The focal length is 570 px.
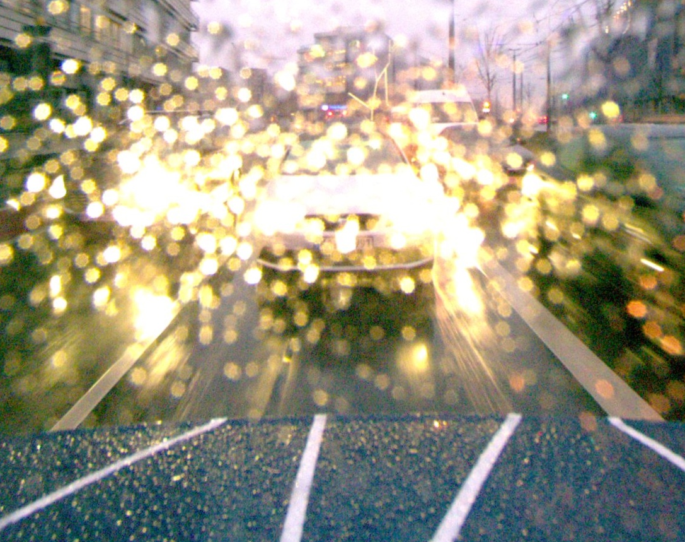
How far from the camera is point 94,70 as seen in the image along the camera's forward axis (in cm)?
2859

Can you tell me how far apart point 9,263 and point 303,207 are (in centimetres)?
414

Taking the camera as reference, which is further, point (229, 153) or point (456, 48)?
point (456, 48)

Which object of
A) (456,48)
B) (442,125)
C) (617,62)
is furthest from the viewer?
(456,48)

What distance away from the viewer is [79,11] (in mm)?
25413

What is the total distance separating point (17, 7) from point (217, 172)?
18.8 meters

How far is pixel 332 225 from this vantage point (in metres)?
5.64

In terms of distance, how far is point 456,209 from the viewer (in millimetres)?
10621

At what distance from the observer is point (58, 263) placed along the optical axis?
704 centimetres

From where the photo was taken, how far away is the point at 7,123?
22036mm

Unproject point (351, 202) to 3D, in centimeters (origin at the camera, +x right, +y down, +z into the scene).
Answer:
(10, -69, 577)

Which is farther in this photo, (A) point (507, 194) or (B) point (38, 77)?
(B) point (38, 77)

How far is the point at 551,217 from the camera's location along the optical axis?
581 cm

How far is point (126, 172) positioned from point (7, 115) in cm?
1902

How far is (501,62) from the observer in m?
22.2

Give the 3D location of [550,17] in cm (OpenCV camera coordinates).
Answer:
(1141, -1360, 2932)

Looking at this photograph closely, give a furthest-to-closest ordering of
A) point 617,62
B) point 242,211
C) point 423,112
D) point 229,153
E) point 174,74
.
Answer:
point 174,74, point 423,112, point 617,62, point 242,211, point 229,153

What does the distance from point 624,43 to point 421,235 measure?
30.3 ft

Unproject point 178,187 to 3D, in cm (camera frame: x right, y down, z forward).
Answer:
(-214, -109, 737)

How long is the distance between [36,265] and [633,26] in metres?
12.3

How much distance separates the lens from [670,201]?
523 cm

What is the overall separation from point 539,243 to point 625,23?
8611 mm
